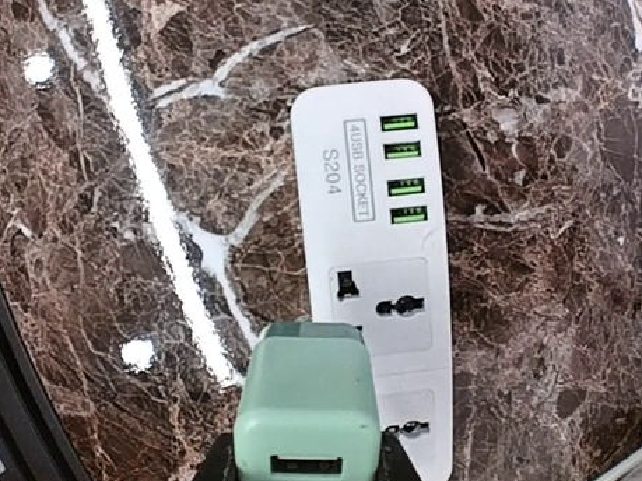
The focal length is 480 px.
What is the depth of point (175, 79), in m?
0.190
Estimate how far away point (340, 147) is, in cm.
15.8
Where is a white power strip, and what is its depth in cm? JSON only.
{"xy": [369, 189], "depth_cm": 15.9}
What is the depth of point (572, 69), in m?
0.180
